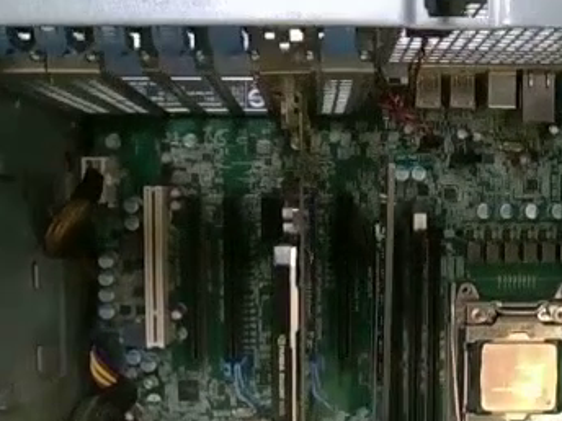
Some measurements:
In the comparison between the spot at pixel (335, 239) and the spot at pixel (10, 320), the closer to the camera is the spot at pixel (10, 320).
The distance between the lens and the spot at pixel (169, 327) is 34.8cm.
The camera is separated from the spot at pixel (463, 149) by 34.9cm.
